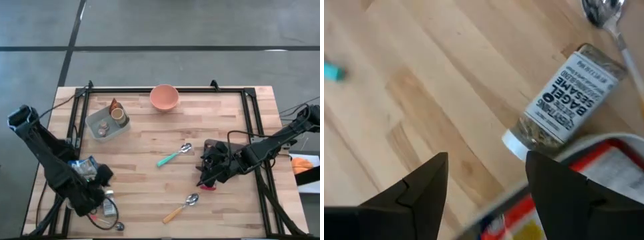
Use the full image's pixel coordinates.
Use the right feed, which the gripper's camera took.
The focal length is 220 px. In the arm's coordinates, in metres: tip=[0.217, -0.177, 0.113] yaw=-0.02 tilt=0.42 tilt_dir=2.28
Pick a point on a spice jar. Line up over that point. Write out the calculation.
Spice jar: at (565, 102)
Going straight down, the gripper lands at: (508, 139)
Offset right in the image: about 0.046 m
Offset up in the image: about 0.033 m
Image right, in the arm's axes = (cos(yaw), sin(yaw)) = (cos(-0.02), sin(-0.02)) = (1.000, -0.020)
Image up, in the arm's axes = (-sin(yaw), cos(yaw)) = (0.020, 1.000)
Move = offset right * image right + offset up * image up = 0.046 * (1.000, -0.020) + 0.033 * (0.020, 1.000) = (0.047, 0.032) m
Goal = tip + move = (0.217, -0.177) + (0.047, 0.032) = (0.264, -0.145) m
Distance to move = sqrt(0.047^2 + 0.032^2) = 0.057 m
Lined up before the move (within 0.02 m)? 0.057 >= 0.02, so no
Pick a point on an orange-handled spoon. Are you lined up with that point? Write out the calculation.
Orange-handled spoon: at (631, 63)
Going straight down, the gripper lands at: (508, 139)
Offset right in the image: about 0.106 m
Offset up in the image: about 0.069 m
Image right, in the arm's axes = (cos(yaw), sin(yaw)) = (cos(-0.02), sin(-0.02)) = (1.000, -0.020)
Image up, in the arm's axes = (-sin(yaw), cos(yaw)) = (0.020, 1.000)
Move = offset right * image right + offset up * image up = 0.106 * (1.000, -0.020) + 0.069 * (0.020, 1.000) = (0.107, 0.067) m
Goal = tip + move = (0.217, -0.177) + (0.107, 0.067) = (0.324, -0.110) m
Distance to move = sqrt(0.107^2 + 0.067^2) = 0.126 m
Lined up (within 0.02 m)? 0.126 >= 0.02, so no
